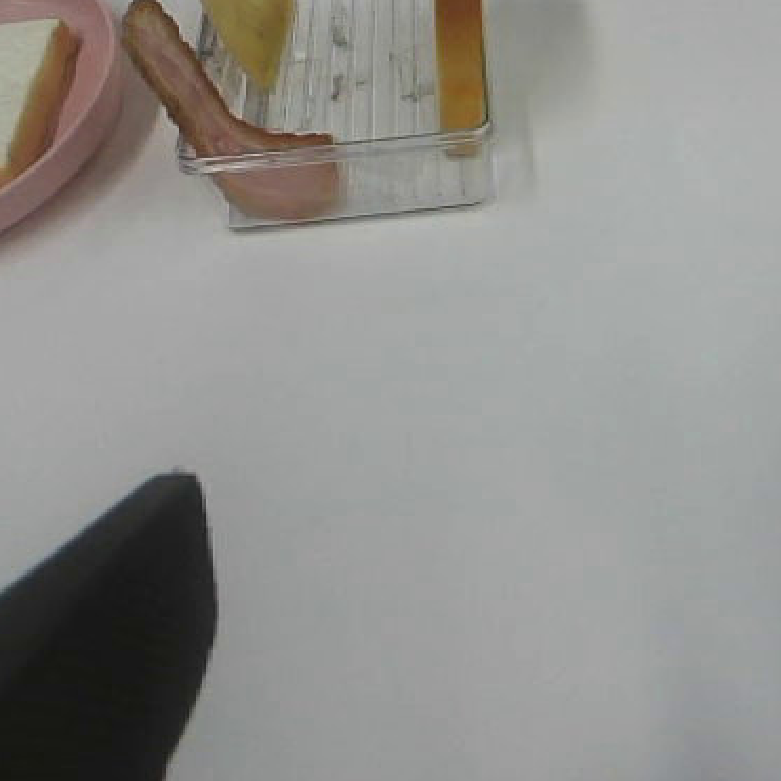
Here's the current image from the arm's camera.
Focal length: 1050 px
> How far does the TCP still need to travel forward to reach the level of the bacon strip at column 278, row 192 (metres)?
0.341 metres
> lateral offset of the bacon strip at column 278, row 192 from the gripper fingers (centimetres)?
left: 9.9 centimetres
